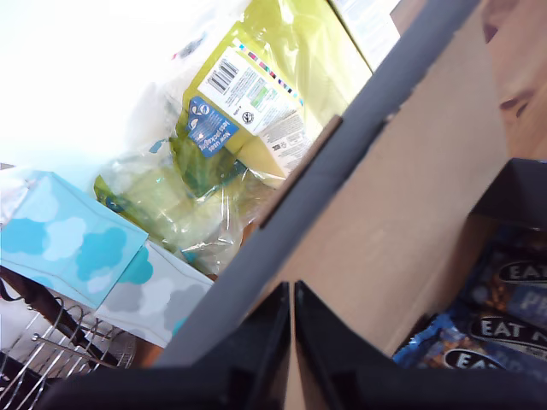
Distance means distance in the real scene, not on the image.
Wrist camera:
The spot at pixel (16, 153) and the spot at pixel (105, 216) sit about 13.5 centimetres from each other.
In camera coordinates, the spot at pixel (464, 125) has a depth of 19.1 centimetres.
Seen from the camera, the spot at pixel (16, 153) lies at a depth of 43.6 centimetres.
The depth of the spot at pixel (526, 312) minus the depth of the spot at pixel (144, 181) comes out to -25.0 centimetres.
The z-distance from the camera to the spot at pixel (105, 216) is 41.0 centimetres.
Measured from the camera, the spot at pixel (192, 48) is 43.8 centimetres away.
